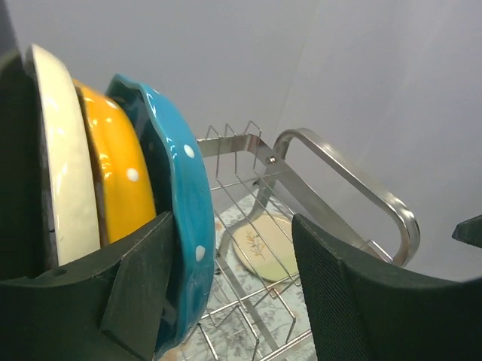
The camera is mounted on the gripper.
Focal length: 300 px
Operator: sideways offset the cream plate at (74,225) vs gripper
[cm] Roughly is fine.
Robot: That's 6 centimeters left.
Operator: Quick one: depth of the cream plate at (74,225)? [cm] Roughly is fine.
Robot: Its depth is about 11 centimeters.
